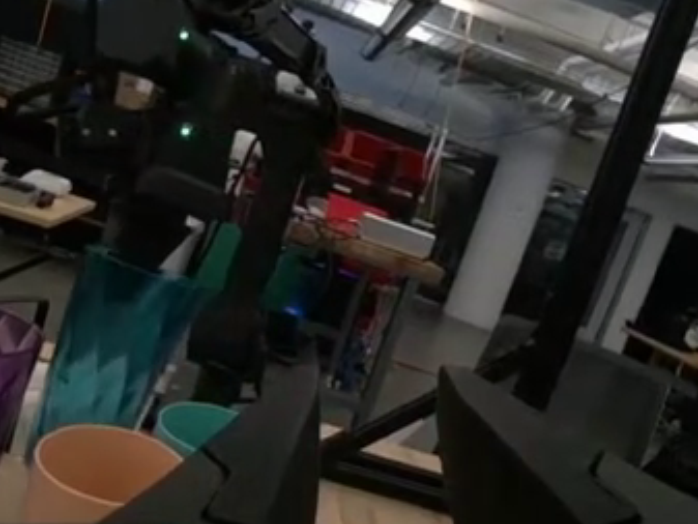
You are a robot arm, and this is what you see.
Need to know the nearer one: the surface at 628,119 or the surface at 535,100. the surface at 628,119
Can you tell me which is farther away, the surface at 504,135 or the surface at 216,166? the surface at 504,135
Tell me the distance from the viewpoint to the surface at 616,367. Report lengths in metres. 1.81m
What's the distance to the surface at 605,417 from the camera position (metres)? 1.82m
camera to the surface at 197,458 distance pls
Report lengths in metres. 0.07m
